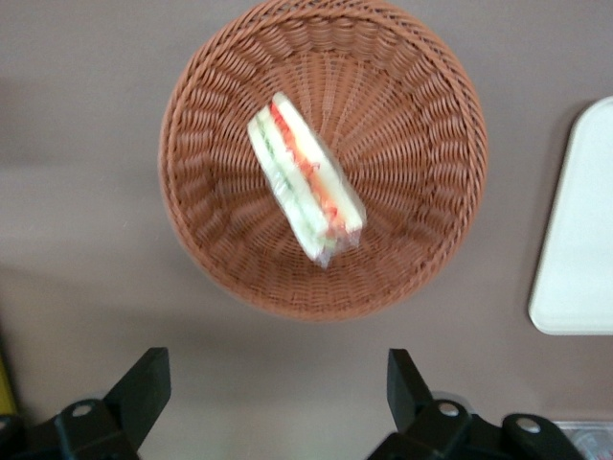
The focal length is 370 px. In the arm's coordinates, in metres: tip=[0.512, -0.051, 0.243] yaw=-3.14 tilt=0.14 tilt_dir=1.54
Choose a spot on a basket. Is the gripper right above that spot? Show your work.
Basket: pixel (225, 126)
Going straight down, the gripper lands at: (297, 213)
Offset right in the image ≈ -0.067 m
Offset up in the image ≈ 0.092 m
Image right, in the arm's axes = (cos(yaw), sin(yaw)) = (cos(-3.14), sin(-3.14)) = (-1.000, -0.002)
Image up, in the arm's axes = (-sin(yaw), cos(yaw)) = (0.002, -1.000)
Move = offset right × image right + offset up × image up = -0.067 × (-1.000, -0.002) + 0.092 × (0.002, -1.000) = (0.067, -0.092) m
Target = tip + move = (0.512, -0.051) + (0.067, -0.092) = (0.579, -0.143) m
Length of the move = √(0.067² + (-0.092)²) = 0.114 m
Lined up (within 0.02 m)? 0.114 ≥ 0.02, so no
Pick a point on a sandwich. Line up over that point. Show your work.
Sandwich: pixel (306, 176)
Going straight down, the gripper lands at: (297, 213)
Offset right in the image ≈ 0.011 m
Offset up in the image ≈ 0.055 m
Image right, in the arm's axes = (cos(yaw), sin(yaw)) = (cos(-3.14), sin(-3.14)) = (-1.000, -0.002)
Image up, in the arm's axes = (-sin(yaw), cos(yaw)) = (0.002, -1.000)
Move = offset right × image right + offset up × image up = 0.011 × (-1.000, -0.002) + 0.055 × (0.002, -1.000) = (-0.011, -0.055) m
Target = tip + move = (0.512, -0.051) + (-0.011, -0.055) = (0.501, -0.106) m
Length of the move = √((-0.011)² + (-0.055)²) = 0.056 m
Lined up before moving (within 0.02 m)? 0.056 ≥ 0.02, so no
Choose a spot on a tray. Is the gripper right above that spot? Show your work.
Tray: pixel (579, 241)
Going straight down, the gripper lands at: (297, 213)
Offset right in the image ≈ 0.314 m
Offset up in the image ≈ -0.034 m
Image right, in the arm's axes = (cos(yaw), sin(yaw)) = (cos(-3.14), sin(-3.14)) = (-1.000, -0.002)
Image up, in the arm's axes = (-sin(yaw), cos(yaw)) = (0.002, -1.000)
Move = offset right × image right + offset up × image up = 0.314 × (-1.000, -0.002) + (-0.034) × (0.002, -1.000) = (-0.314, 0.033) m
Target = tip + move = (0.512, -0.051) + (-0.314, 0.033) = (0.198, -0.018) m
Length of the move = √((-0.314)² + 0.033²) = 0.316 m
Lined up (within 0.02 m)? 0.316 ≥ 0.02, so no
